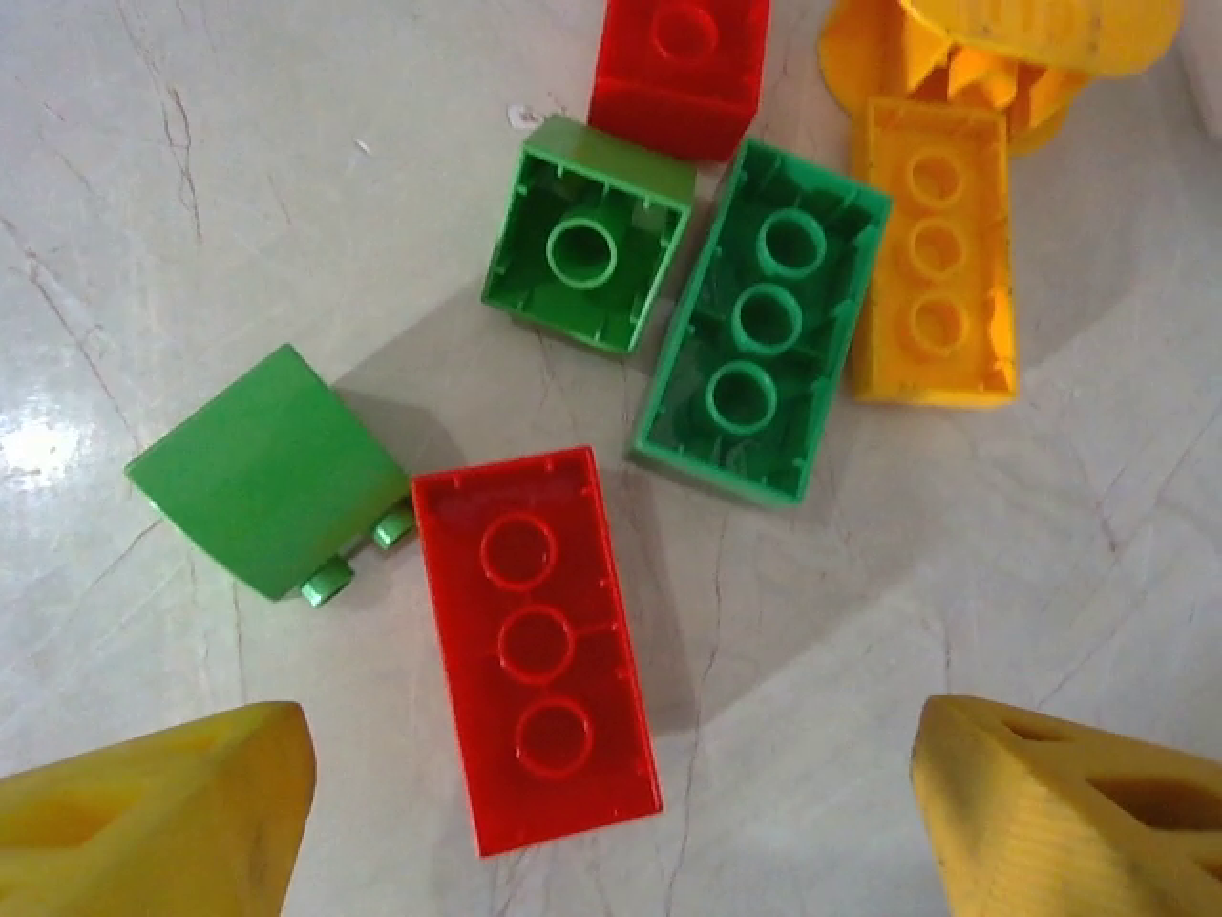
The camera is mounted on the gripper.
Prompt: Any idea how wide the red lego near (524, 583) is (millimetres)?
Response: 31 millimetres.

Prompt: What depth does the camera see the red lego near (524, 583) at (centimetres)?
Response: 13 centimetres.

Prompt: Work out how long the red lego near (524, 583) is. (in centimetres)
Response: 6 centimetres.

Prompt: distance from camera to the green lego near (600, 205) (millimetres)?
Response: 139 millimetres.

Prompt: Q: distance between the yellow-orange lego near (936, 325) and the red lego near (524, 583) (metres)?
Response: 0.10 metres.

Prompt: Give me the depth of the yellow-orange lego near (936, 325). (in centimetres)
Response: 16 centimetres.

